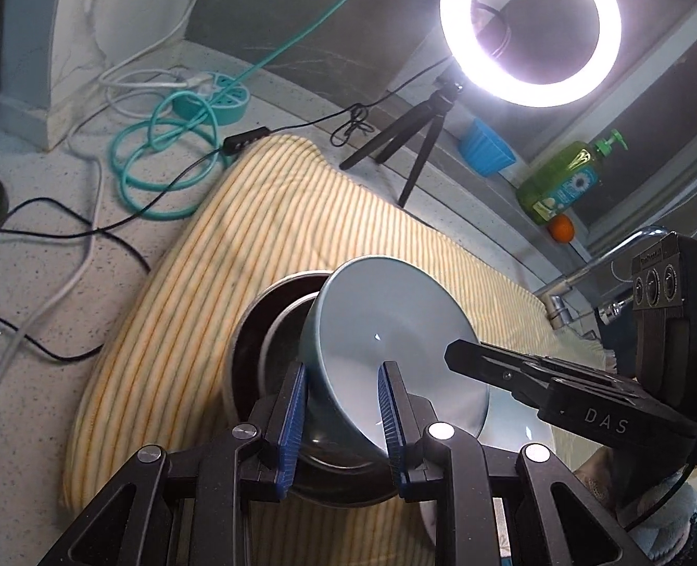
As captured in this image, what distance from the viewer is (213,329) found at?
21.6 cm

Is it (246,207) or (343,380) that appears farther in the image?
(246,207)

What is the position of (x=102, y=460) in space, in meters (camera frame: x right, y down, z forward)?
(-0.151, 0.108, 0.129)

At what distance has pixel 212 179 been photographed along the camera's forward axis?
1.051ft

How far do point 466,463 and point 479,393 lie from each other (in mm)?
105

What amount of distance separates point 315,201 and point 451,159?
1.008ft

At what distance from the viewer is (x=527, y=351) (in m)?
0.419

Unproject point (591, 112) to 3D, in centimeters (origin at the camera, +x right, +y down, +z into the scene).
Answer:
(51.3, -36.2, 45.6)

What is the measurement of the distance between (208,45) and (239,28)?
0.211ft

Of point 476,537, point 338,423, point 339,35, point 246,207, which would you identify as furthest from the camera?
point 339,35

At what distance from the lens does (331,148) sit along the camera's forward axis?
47.2cm

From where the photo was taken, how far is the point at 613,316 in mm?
519

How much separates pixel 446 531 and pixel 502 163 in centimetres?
58.4

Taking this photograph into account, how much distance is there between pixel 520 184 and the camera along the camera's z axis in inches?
23.55

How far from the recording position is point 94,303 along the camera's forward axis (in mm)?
198

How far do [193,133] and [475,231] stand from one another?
0.519 m

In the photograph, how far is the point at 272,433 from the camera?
78mm

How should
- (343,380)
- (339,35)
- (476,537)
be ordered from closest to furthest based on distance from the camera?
1. (476,537)
2. (343,380)
3. (339,35)

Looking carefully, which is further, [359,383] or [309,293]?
[309,293]

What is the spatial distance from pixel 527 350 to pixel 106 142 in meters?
0.630

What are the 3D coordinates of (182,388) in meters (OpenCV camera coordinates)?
(-0.110, 0.070, 0.184)

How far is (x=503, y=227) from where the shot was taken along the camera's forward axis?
59.1 cm
